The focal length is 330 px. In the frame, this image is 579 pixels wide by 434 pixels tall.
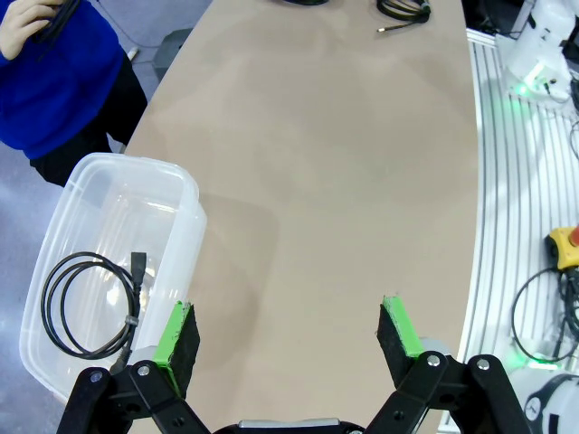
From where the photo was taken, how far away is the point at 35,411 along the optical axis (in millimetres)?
1227

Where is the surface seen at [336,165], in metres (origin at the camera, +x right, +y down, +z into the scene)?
(0.070, -0.086, 0.481)

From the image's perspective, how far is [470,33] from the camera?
74.0 centimetres

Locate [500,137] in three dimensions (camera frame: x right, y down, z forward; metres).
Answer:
(0.483, -0.195, 0.622)

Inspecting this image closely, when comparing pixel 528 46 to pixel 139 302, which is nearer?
pixel 139 302

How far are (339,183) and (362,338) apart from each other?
0.221m

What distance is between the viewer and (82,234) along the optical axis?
43.5cm

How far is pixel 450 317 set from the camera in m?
0.394

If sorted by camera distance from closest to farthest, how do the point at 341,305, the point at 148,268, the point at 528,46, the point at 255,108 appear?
the point at 341,305
the point at 148,268
the point at 255,108
the point at 528,46

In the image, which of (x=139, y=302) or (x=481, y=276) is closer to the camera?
(x=139, y=302)

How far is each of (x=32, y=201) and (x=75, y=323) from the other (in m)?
1.826

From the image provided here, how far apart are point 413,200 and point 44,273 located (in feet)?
1.779

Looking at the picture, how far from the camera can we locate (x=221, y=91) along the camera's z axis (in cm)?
55.5

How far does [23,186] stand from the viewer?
1.706m

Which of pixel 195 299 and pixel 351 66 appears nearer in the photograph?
pixel 195 299

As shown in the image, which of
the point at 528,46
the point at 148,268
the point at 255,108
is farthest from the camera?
the point at 528,46

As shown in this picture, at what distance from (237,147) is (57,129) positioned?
0.455 m

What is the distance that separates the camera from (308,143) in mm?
498

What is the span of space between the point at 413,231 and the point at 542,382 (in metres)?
0.348

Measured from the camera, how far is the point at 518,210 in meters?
0.569

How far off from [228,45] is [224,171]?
0.300 meters

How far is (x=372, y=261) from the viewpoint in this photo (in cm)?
43.0

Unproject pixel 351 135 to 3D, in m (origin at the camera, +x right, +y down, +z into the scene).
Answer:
(0.098, -0.138, 0.495)
